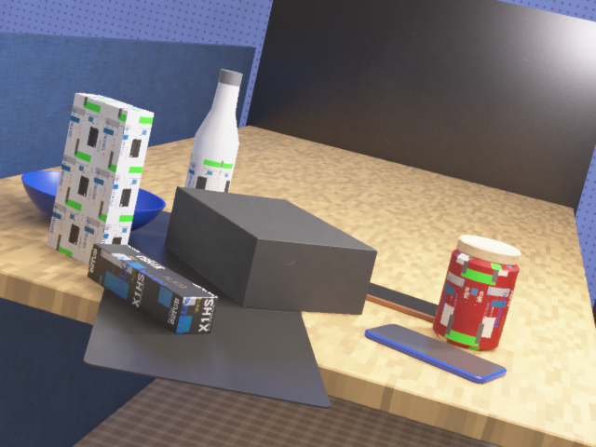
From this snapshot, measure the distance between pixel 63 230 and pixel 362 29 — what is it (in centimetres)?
170.6

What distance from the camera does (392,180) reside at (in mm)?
2539

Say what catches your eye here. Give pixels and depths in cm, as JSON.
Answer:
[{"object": "phone", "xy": [401, 302], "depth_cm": 139.2}]

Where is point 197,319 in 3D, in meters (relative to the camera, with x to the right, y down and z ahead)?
(-0.099, 0.096, 1.094)

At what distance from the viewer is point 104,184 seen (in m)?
1.234

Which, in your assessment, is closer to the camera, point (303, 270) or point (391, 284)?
point (303, 270)

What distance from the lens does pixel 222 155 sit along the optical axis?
4.825 ft

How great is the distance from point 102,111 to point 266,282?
0.871 ft

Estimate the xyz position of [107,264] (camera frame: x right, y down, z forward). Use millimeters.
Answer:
(-203, 43, 1176)

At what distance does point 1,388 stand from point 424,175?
1.262m

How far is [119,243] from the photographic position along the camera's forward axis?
1.261 m

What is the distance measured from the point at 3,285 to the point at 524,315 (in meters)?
0.717

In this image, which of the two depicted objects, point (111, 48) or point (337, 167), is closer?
point (111, 48)

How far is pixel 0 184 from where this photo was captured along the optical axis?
5.127 feet

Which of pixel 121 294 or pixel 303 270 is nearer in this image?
pixel 121 294

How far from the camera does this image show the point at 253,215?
4.361 ft

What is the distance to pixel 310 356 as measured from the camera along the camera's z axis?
1113 millimetres

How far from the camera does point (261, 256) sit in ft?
4.001
